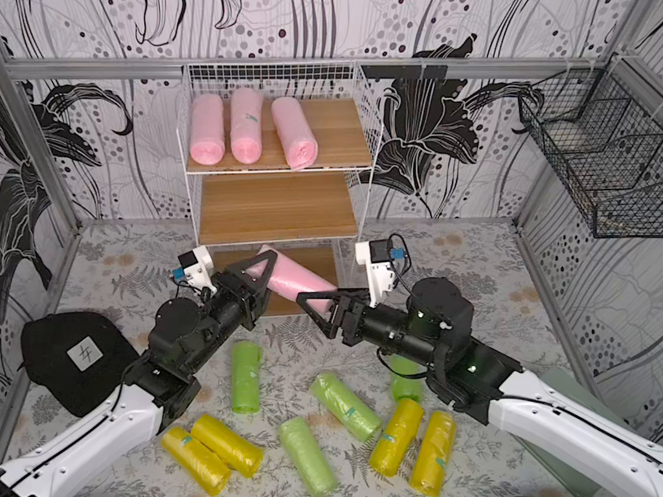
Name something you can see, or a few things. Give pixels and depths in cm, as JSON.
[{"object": "black baseball cap", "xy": [64, 352], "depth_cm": 91.5}]
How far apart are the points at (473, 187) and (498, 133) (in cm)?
15.6
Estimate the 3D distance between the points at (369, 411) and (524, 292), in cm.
49.5
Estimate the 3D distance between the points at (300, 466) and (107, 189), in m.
0.81
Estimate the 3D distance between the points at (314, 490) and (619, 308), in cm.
70.0
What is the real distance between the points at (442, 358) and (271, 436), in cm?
43.6
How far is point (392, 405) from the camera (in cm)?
91.0
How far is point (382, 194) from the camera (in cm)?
121.8
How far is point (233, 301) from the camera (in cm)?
66.0
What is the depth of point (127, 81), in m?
0.98
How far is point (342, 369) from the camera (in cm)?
97.2
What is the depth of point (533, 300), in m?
1.08
